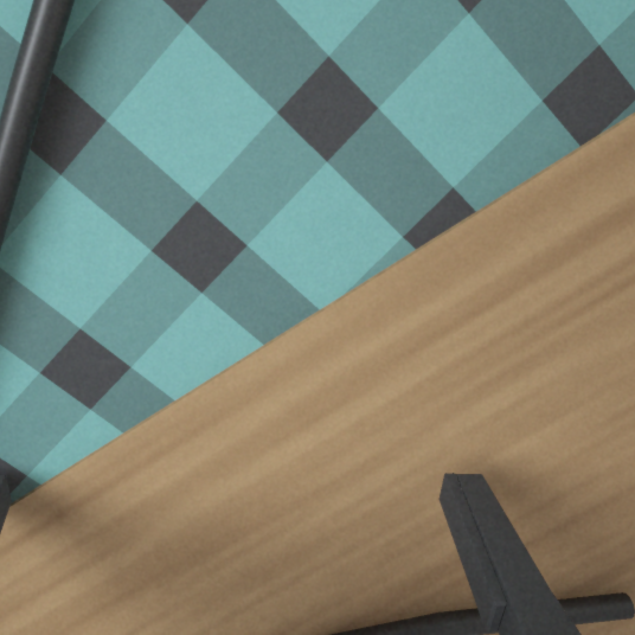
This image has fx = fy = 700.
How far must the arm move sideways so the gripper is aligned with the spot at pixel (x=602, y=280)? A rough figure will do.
right 3 in
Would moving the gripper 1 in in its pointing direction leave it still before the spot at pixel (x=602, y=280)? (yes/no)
no
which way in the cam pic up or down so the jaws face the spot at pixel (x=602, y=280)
up
